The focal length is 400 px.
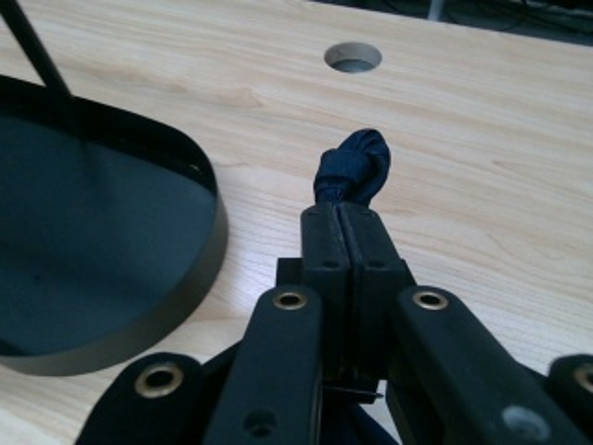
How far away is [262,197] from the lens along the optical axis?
255 millimetres

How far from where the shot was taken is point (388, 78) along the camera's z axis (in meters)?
0.323

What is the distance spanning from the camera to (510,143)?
0.894ft

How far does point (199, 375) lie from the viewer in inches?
2.34

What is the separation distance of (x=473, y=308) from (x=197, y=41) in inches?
12.81

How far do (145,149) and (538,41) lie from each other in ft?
1.122

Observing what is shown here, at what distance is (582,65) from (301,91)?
0.232m

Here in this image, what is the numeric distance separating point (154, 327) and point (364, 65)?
27.9 cm

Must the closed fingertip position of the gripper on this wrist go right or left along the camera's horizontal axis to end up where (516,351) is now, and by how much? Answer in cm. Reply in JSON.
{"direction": "right", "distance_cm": 9.4}

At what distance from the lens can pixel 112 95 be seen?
0.328 meters

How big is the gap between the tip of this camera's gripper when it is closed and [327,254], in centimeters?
2.7

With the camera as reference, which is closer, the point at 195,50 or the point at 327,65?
the point at 327,65

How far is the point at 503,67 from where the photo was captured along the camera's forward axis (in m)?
0.327

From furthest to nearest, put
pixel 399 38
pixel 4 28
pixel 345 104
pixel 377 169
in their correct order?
pixel 4 28 > pixel 399 38 > pixel 345 104 > pixel 377 169

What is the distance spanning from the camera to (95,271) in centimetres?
22.5

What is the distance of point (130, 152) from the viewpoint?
0.279 metres

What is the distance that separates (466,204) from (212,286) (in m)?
0.157

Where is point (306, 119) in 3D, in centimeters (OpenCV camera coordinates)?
(0.8, -7.6, 29.8)

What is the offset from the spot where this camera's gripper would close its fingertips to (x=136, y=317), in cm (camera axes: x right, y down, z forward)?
(-8.0, 3.5, 6.3)

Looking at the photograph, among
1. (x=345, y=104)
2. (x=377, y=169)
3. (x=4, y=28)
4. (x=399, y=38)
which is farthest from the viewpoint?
(x=4, y=28)

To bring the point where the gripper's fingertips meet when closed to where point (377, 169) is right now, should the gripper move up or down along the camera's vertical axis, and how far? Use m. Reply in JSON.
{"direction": "up", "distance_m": 0.028}

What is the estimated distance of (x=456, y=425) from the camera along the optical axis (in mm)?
51

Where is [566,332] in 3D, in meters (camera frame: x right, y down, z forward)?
(0.132, 0.054, 0.193)

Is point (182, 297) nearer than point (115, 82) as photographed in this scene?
Yes

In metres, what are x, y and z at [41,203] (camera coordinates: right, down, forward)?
(-0.162, -0.012, 0.258)

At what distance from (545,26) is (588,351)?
5.878 feet

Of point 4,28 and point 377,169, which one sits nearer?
point 377,169
